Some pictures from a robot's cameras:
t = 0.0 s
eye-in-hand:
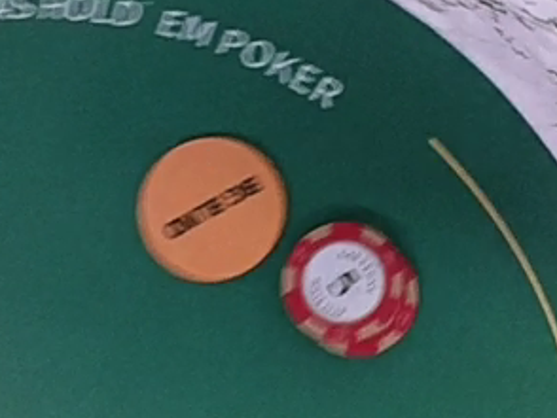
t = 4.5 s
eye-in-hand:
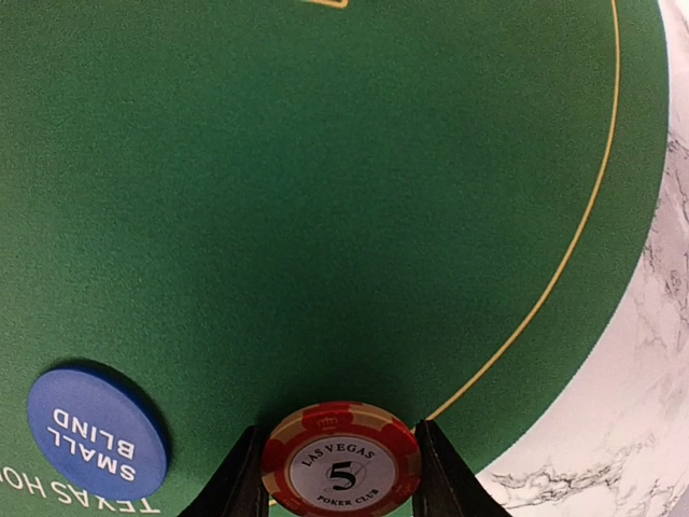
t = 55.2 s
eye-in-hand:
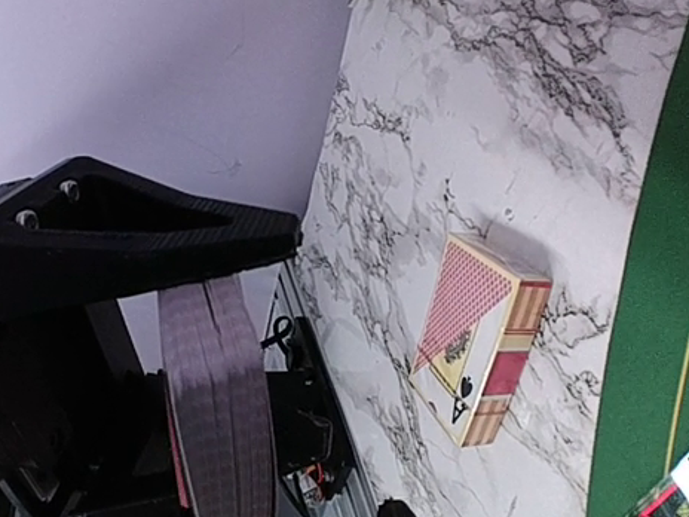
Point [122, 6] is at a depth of four hundred thirty-two millimetres.
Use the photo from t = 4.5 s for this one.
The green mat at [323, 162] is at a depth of eighty-five millimetres.
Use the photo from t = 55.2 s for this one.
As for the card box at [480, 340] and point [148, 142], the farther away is point [148, 142].
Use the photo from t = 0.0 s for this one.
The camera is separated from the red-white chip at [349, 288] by two hundred sixteen millimetres.
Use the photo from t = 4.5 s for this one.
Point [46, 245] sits seventy-eight millimetres from the camera.
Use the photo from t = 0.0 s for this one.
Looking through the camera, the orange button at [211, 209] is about two hundred twenty-four millimetres away.
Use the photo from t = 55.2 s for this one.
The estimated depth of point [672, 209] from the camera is one hundred fifty-seven millimetres.
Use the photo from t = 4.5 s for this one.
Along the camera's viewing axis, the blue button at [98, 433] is eighty-four millimetres out.
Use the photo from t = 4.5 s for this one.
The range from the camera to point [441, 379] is ninety-nine millimetres.
